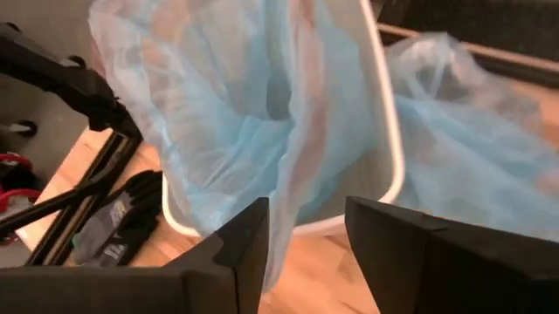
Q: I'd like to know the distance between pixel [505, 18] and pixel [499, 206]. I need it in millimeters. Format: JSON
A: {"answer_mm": 665}
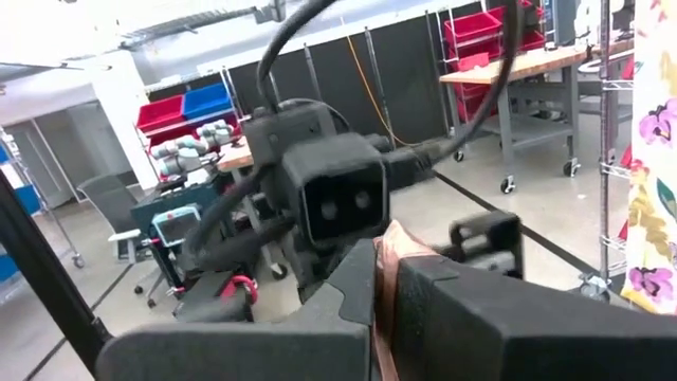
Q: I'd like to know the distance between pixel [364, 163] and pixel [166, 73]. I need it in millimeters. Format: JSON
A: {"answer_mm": 5148}
